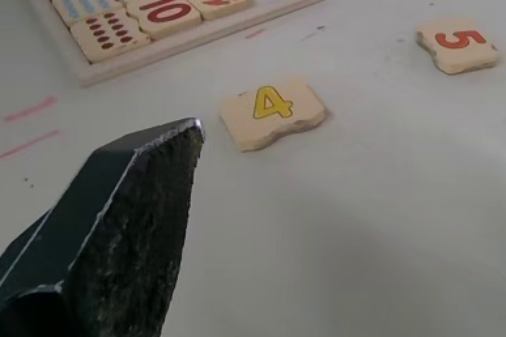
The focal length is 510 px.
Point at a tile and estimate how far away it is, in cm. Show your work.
Location: (258, 116)
Edge pixels: (227, 130), (316, 94)
Span in the image = √((316 - 227)² + (130 - 94)²) = 96 px
Actual span ≈ 3.7 cm
Distance = focal length · actual span / span in the image = 510 · 3.7 / 96 = 19.7 cm
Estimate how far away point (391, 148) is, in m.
0.18
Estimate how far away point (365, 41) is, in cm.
23.7
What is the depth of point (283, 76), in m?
0.22
